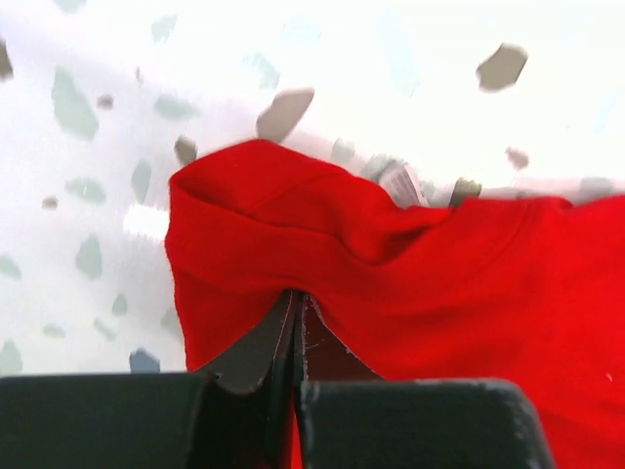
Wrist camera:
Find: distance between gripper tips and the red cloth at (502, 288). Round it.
about 8 centimeters

